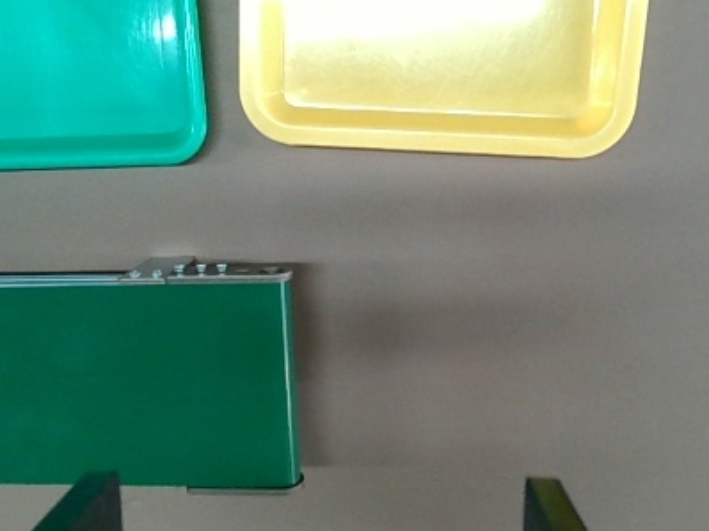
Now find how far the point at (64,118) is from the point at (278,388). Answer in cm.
25.3 centimeters

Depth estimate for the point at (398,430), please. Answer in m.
0.548 meters

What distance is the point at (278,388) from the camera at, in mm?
474 millimeters

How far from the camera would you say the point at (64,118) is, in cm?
50.8 centimeters

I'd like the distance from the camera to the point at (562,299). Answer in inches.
20.1 inches

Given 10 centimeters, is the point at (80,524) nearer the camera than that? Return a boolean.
False

